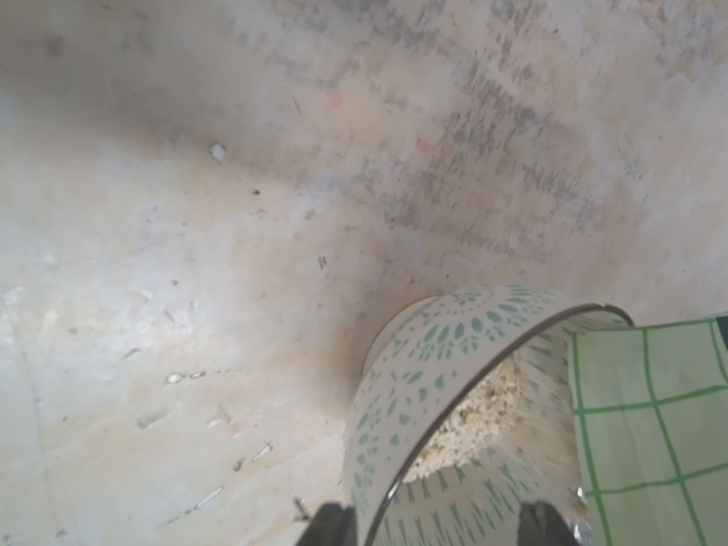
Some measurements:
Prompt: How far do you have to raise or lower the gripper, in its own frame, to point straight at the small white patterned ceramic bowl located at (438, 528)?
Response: down by 9.0 centimetres

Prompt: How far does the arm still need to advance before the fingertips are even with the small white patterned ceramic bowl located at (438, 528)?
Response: 5.8 centimetres

